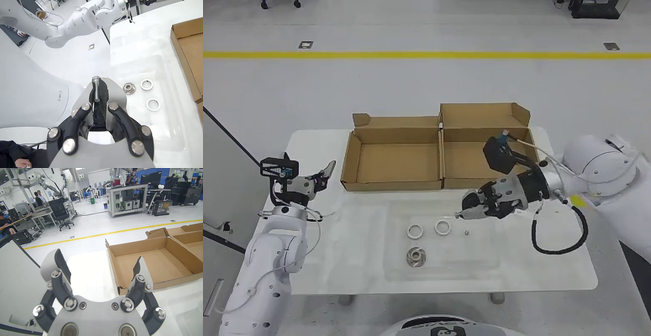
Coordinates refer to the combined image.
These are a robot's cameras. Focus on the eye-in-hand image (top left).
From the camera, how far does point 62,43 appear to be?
486 millimetres

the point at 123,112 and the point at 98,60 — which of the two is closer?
the point at 123,112

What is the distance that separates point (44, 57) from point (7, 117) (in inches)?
97.33

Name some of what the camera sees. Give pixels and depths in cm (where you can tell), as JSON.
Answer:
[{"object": "tray", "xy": [170, 134], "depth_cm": 28.7}, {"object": "silver threaded steel bolt", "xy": [96, 90]}, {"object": "silver flanged metal hub", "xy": [131, 90], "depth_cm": 39.1}]

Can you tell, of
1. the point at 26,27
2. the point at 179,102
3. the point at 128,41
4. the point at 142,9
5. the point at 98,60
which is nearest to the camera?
the point at 179,102

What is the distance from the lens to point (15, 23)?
1.038 ft

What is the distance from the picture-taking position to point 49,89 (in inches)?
12.26

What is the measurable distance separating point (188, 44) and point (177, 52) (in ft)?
0.244

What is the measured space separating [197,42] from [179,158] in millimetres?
456

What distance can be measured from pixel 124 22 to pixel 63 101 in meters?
0.622

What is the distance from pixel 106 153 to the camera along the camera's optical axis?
2.13 inches

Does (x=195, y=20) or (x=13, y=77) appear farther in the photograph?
(x=195, y=20)

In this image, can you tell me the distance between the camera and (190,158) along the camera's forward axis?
0.237 m

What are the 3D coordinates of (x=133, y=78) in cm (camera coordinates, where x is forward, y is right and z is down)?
(42.2, 14.8, -2.1)

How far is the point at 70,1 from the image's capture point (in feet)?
9.135

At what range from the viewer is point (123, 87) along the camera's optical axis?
427mm

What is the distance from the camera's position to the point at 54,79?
35.6 centimetres

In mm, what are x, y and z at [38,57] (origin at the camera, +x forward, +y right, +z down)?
(2426, -1705, -693)
